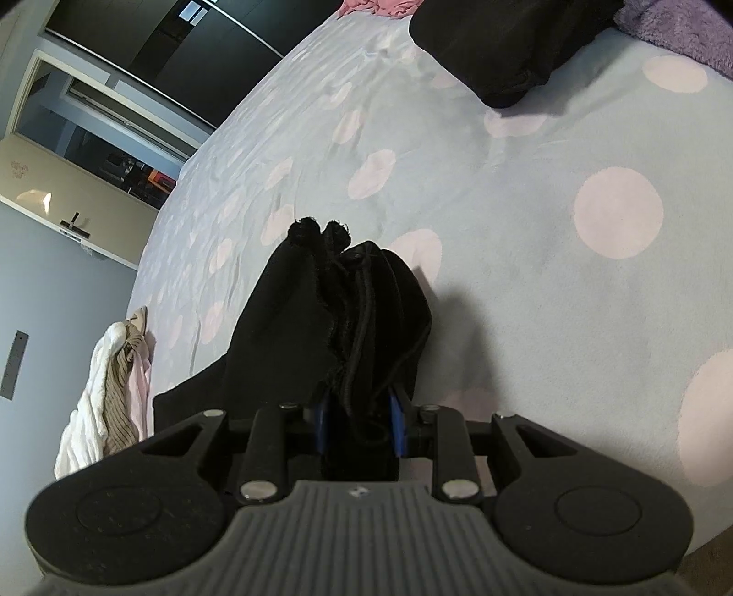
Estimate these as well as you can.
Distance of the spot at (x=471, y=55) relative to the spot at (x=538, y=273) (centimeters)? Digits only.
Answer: 22.4
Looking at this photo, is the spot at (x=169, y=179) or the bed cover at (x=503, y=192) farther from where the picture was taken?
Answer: spot at (x=169, y=179)
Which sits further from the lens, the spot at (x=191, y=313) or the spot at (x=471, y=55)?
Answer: spot at (x=191, y=313)
